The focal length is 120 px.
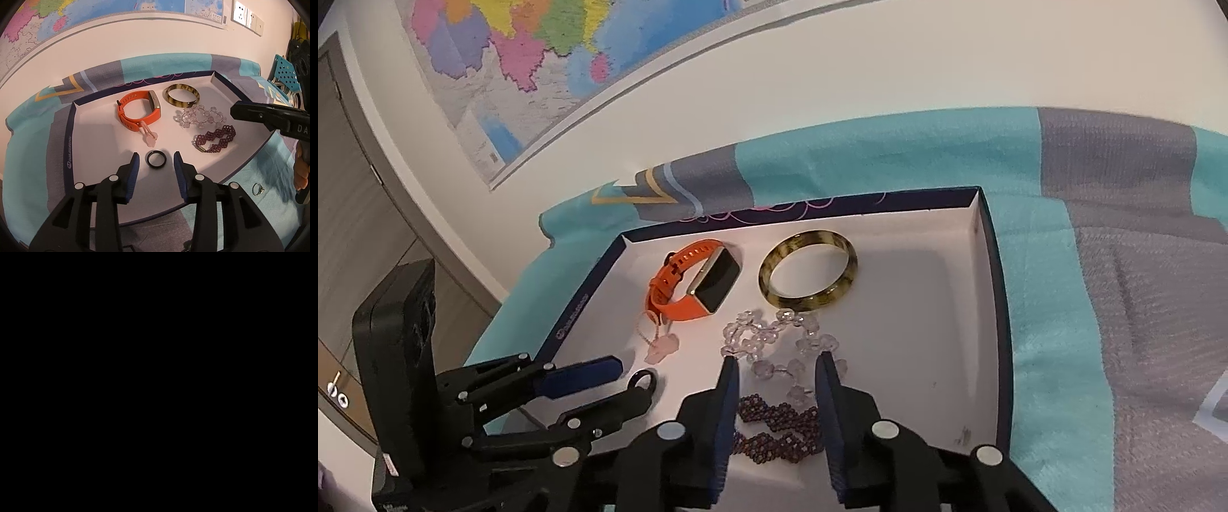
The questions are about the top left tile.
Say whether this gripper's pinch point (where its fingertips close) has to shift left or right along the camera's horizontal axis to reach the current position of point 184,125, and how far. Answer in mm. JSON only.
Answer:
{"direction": "right", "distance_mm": 40}

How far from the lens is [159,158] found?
13.4 cm

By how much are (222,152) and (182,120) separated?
2.91 inches

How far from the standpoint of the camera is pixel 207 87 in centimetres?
23.0

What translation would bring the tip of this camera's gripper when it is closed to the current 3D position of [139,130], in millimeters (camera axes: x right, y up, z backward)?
(-22, 28, -29)

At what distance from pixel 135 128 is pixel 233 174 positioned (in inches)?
4.98

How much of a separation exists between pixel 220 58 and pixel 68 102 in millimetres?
446

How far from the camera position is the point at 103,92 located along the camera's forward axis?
0.580ft

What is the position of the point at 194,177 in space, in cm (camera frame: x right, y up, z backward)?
(2.7, -3.7, -7.5)

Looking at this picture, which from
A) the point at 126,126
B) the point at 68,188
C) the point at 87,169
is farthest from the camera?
the point at 126,126

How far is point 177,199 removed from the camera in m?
0.10

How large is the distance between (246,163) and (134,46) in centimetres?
28.8

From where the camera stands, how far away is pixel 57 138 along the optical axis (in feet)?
0.48

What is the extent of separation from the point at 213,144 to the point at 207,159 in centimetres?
2.3

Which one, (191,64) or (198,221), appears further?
(191,64)

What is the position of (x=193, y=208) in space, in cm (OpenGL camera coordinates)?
(3.9, -8.8, -9.8)

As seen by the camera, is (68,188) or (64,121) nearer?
(68,188)

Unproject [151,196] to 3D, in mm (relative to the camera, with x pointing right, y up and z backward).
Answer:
(-5, -74, -107)

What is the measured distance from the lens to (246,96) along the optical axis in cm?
17.4

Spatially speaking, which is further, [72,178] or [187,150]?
[187,150]

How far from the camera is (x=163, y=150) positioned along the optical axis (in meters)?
0.14

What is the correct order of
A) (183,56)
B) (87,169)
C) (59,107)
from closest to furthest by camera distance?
(87,169), (59,107), (183,56)

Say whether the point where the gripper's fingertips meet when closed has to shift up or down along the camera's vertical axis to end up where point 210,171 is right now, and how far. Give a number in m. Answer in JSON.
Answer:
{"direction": "down", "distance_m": 0.021}

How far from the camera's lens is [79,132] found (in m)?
0.15

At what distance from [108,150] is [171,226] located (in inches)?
4.57

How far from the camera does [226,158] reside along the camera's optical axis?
132 mm

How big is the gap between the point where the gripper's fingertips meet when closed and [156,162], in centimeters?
0.8
